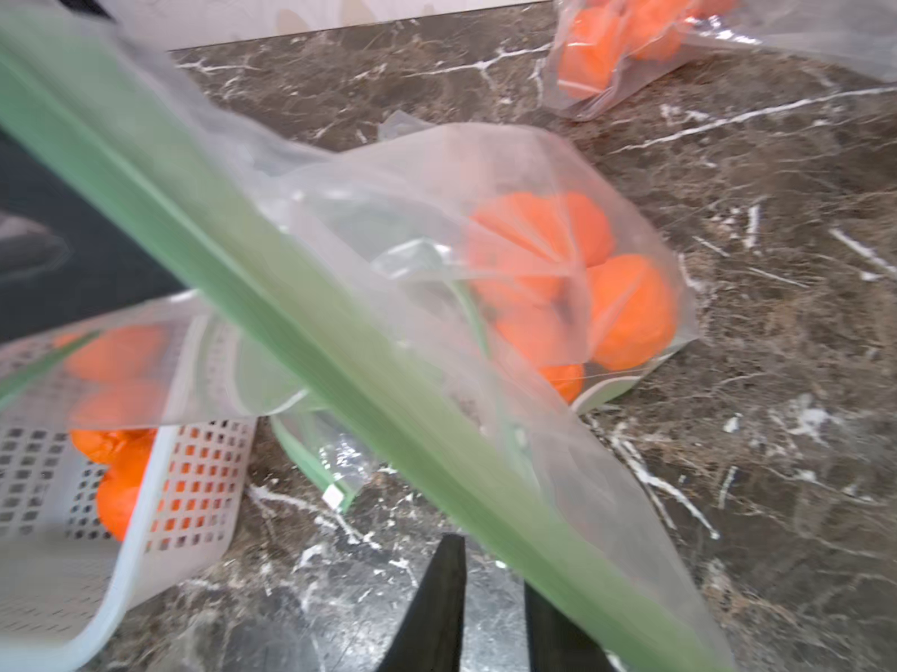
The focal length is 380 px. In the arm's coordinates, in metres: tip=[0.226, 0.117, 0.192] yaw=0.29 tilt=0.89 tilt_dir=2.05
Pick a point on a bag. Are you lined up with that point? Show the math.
Bag: at (622, 43)
Going straight down, the gripper lands at: (557, 527)
Error right in the picture ≈ 0.081 m
Error up in the picture ≈ 0.352 m
Picture right, in the arm's axes = (cos(yaw), sin(yaw)) = (cos(0.29), sin(0.29)) = (0.958, 0.286)
Picture up, in the arm's axes = (-sin(yaw), cos(yaw)) = (-0.286, 0.958)
Move = error right × picture right + error up × picture up = 0.081 × (0.958, 0.286) + 0.352 × (-0.286, 0.958) = (-0.023, 0.360) m
New position = tip + move = (0.226, 0.117) + (-0.023, 0.360) = (0.203, 0.477) m
Length of the move = √((-0.023)² + 0.360²) = 0.361 m
Lined up (within 0.02 m)? 0.361 ≥ 0.02, so no
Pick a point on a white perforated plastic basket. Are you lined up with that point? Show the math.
White perforated plastic basket: at (51, 581)
Going straight down, the gripper lands at: (557, 527)
Error right in the picture ≈ -0.360 m
Error up in the picture ≈ -0.036 m
Picture right, in the arm's axes = (cos(yaw), sin(yaw)) = (cos(0.29), sin(0.29)) = (0.958, 0.286)
Picture up, in the arm's axes = (-sin(yaw), cos(yaw)) = (-0.286, 0.958)
Move = error right × picture right + error up × picture up = -0.360 × (0.958, 0.286) + (-0.036) × (-0.286, 0.958) = (-0.335, -0.137) m
New position = tip + move = (0.226, 0.117) + (-0.335, -0.137) = (-0.109, -0.020) m
Length of the move = √((-0.335)² + (-0.137)²) = 0.362 m
Lined up (within 0.02 m)? 0.362 ≥ 0.02, so no
